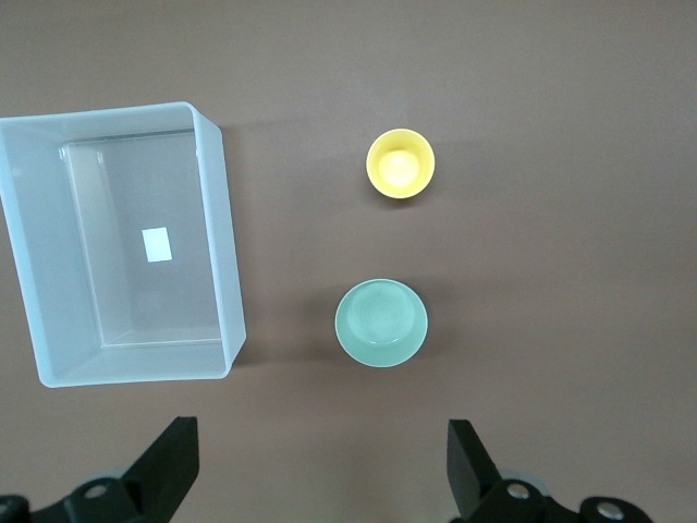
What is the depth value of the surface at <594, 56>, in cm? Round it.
Approximately 52cm.
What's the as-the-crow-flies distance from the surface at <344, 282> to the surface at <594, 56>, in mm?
About 427mm apart.
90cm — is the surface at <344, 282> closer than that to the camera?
yes
